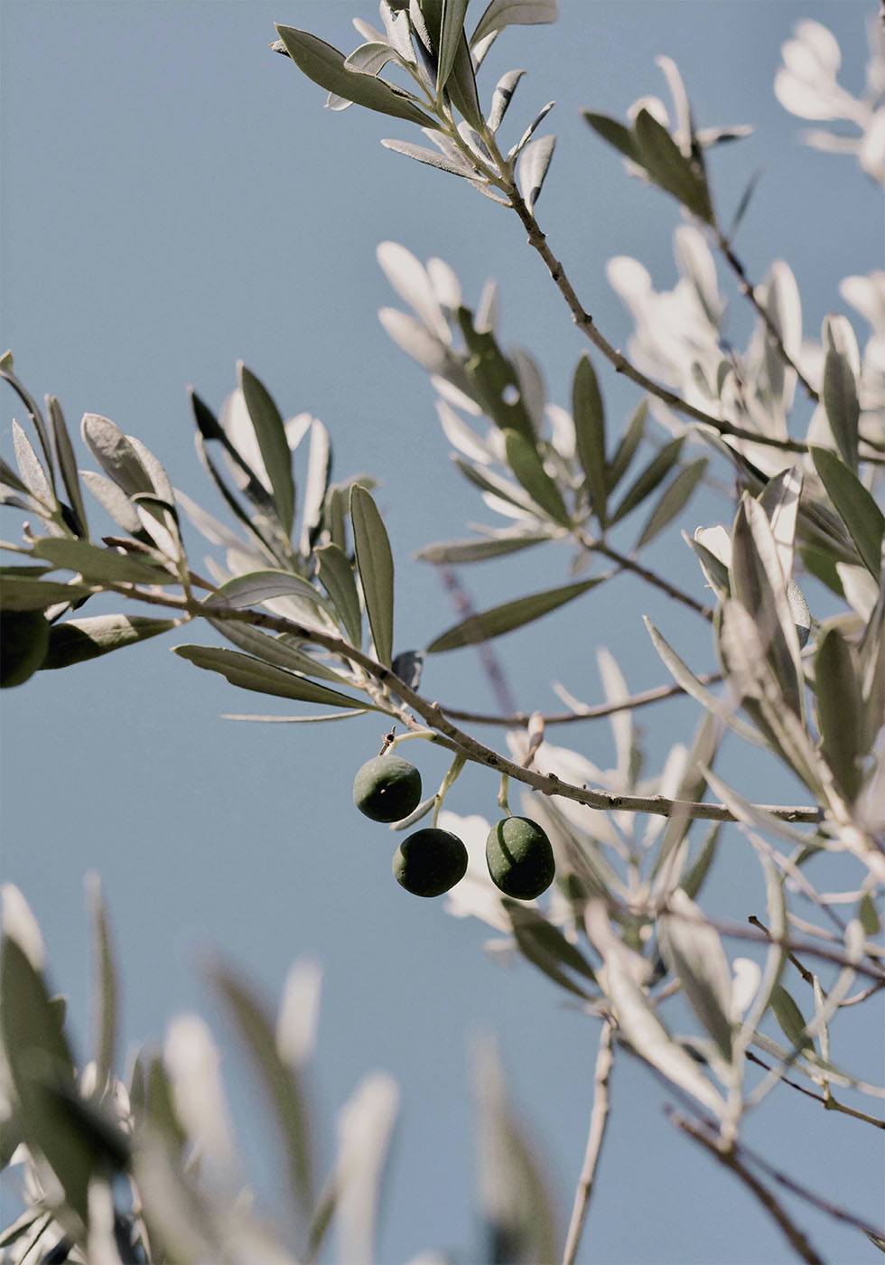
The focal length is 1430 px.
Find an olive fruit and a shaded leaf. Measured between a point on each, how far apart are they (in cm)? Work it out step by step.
Olive fruit: pixel (520, 857), depth ≈ 34.6 cm
Shaded leaf: pixel (265, 676), depth ≈ 33.8 cm
Gap across the image ≈ 7.5 cm
Depth gap = 34.6 - 33.8 = 0.8 cm
Straight-line distance = √(gap across the image² + depth gap²) = √(7.5² + 0.8²) = 7.5 cm
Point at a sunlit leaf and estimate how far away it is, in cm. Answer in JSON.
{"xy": [375, 569], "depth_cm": 35.3}
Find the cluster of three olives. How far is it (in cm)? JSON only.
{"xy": [445, 848], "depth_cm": 35.4}
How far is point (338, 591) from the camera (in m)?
0.380
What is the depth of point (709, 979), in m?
0.261
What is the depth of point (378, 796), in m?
0.355
